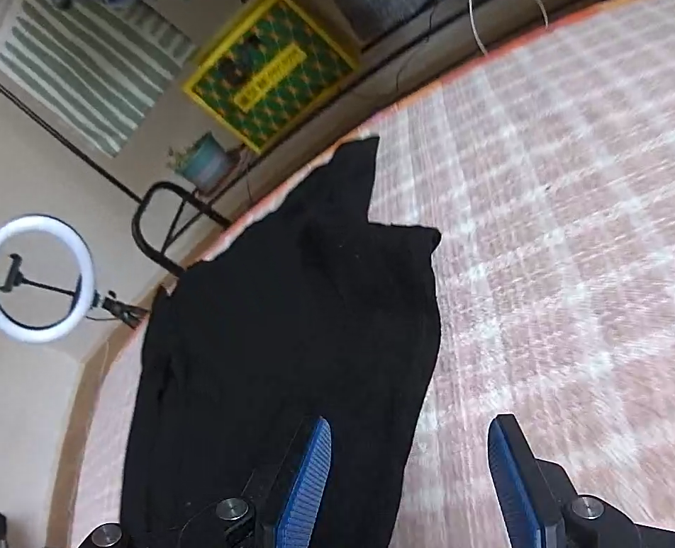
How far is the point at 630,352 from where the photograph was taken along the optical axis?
141 millimetres

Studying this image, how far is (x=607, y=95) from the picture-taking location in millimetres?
236

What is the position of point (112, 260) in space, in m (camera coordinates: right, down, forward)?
(-1.124, -0.085, 1.965)

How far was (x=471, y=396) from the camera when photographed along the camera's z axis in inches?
7.23

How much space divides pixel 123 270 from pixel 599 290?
7.221 feet

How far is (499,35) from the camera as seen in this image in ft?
3.307

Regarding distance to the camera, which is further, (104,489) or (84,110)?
(84,110)

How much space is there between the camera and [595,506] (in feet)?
0.192

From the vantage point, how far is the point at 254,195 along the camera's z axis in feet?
5.006

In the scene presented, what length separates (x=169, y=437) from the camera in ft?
1.220

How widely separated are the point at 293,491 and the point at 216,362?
0.315 meters

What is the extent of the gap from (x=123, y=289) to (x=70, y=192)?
0.624m

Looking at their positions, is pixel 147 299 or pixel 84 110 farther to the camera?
pixel 147 299

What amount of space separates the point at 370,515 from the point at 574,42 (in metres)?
0.387

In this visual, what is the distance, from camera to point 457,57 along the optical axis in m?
1.104

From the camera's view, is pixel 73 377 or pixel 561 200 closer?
pixel 561 200

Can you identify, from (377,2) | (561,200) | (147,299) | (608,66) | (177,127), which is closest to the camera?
(561,200)

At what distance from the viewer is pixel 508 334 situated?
18.8cm

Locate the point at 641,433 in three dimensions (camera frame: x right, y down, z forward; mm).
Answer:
(107, 56, 121)

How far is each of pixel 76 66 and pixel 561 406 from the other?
1.254 metres

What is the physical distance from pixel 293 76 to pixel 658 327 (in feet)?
2.990

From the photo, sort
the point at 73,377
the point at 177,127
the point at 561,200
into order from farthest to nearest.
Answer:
1. the point at 73,377
2. the point at 177,127
3. the point at 561,200

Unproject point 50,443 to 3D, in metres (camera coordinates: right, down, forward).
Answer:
(-1.897, 1.000, 2.205)
